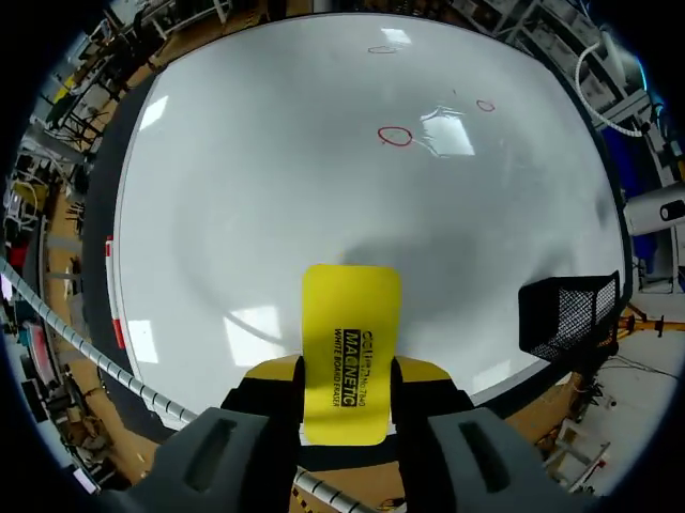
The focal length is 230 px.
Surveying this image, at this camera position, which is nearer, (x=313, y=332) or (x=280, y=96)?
(x=313, y=332)

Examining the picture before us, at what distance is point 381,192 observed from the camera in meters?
0.180

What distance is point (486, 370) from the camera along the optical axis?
6.85 inches

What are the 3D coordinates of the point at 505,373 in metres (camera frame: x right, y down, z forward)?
(0.167, 0.119, 0.174)

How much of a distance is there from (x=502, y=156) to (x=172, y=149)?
1.232 feet

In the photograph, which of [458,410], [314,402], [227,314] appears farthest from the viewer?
[227,314]

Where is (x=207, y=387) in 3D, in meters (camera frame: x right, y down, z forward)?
(-0.138, 0.124, 0.164)

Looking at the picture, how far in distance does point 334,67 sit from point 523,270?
0.307m

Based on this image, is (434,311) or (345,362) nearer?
(345,362)

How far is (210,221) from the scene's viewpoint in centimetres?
17.4

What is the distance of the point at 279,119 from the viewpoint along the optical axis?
0.598 ft

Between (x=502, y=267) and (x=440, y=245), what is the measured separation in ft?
0.240

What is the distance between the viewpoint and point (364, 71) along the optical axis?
0.190m

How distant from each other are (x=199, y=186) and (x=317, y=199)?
4.75 inches

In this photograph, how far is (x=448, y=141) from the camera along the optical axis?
0.612 feet

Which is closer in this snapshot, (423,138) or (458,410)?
(458,410)

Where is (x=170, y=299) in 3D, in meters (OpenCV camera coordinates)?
(-0.173, 0.037, 0.168)

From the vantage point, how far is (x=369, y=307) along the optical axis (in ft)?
0.347

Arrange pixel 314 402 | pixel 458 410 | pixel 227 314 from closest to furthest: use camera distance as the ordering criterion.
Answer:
pixel 458 410, pixel 314 402, pixel 227 314

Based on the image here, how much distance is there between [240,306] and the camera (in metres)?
0.171

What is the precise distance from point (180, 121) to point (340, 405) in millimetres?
332

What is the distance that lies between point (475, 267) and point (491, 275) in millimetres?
21

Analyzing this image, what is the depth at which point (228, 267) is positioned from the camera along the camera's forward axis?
0.565ft
